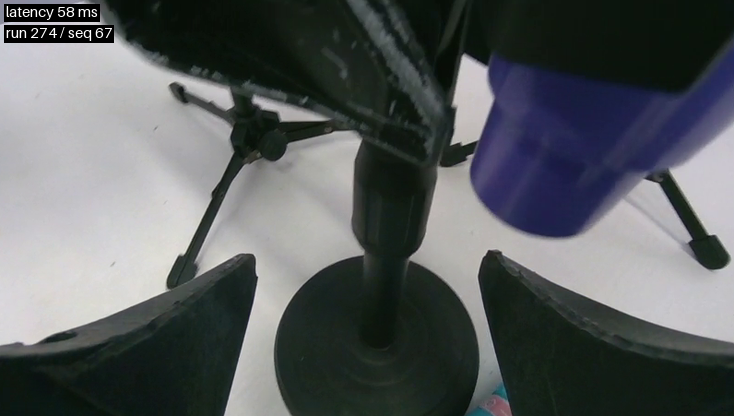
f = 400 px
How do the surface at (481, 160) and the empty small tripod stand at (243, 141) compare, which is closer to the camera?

The surface at (481, 160) sits closer.

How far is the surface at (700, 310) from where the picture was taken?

That's 0.236 meters.

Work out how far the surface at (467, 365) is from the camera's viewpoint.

Somewhere near 0.204 meters.

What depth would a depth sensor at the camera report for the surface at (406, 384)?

0.195 meters, roughly.

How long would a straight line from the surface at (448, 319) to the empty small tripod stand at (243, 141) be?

Somewhere around 0.178 meters.

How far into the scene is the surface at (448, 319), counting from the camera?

I'd say 0.219 meters.

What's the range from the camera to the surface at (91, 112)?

I'd estimate 0.350 meters.

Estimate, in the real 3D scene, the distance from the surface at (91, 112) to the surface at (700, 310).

Roughly 0.481 meters.

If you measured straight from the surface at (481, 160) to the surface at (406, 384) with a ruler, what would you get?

Roughly 0.154 meters in a straight line.

